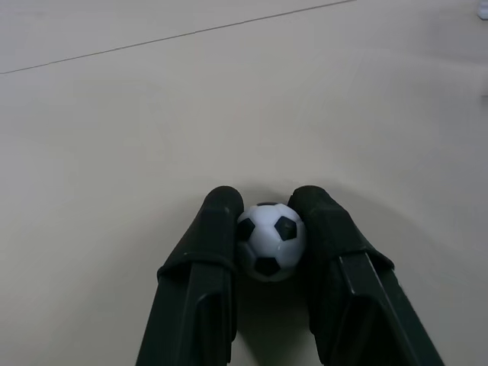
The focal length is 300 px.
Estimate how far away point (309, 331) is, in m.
0.074
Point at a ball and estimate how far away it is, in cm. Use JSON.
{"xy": [271, 240], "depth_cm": 7.4}
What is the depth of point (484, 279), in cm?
7.8
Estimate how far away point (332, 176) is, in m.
0.103
